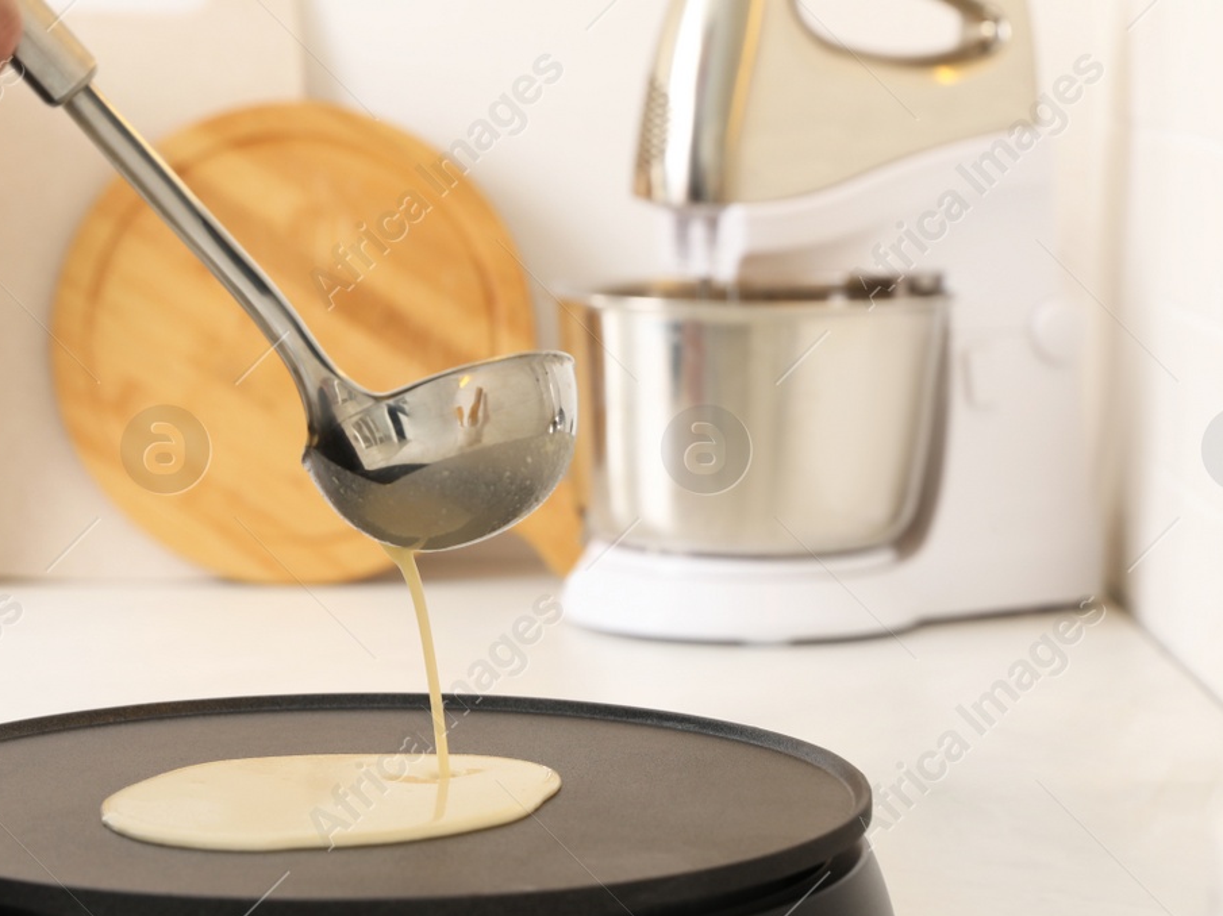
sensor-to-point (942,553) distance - 5.5 feet
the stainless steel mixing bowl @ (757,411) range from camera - 5.3 feet
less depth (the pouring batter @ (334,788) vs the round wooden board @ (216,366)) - the pouring batter
